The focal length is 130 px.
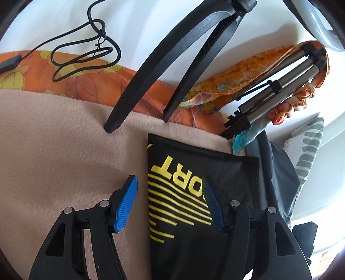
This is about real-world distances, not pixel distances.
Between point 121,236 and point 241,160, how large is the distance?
23.2cm

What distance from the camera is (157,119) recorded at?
16.3 centimetres

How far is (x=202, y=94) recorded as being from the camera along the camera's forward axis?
217 mm

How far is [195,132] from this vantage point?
19.7 cm

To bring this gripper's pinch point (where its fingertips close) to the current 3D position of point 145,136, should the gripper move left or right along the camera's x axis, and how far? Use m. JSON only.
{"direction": "left", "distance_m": 0.026}

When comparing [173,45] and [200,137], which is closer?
[173,45]

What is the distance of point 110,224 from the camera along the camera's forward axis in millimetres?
55

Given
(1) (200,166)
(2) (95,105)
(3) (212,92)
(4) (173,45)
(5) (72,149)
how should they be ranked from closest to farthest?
(4) (173,45) < (5) (72,149) < (2) (95,105) < (1) (200,166) < (3) (212,92)

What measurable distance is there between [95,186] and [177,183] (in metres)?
0.08

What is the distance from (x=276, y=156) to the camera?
11.82 inches

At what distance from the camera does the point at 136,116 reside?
0.477 ft

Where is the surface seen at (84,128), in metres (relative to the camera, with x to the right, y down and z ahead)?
(-0.078, -0.013, 0.103)

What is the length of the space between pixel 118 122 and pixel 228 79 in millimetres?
200

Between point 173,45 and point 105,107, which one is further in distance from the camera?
point 105,107

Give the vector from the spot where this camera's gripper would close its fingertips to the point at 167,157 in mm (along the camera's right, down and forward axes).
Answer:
(-3, -19, 12)

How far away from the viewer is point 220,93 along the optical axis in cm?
20.7

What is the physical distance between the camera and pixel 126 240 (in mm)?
86

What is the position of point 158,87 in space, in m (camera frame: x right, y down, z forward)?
(-0.018, -0.089, 0.201)

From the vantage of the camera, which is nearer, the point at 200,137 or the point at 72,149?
the point at 72,149

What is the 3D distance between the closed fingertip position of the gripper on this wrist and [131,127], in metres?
0.07

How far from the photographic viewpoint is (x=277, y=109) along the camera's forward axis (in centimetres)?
17.4

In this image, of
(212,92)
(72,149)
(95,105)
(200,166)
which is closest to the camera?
(72,149)

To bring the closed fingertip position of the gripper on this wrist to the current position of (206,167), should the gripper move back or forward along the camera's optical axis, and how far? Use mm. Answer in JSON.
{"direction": "forward", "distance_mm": 41}

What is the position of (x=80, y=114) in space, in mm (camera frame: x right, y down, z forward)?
(-87, -27, 106)

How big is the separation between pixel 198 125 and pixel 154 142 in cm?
10.6

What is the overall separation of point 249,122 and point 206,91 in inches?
3.74

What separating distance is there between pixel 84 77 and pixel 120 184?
0.13 meters
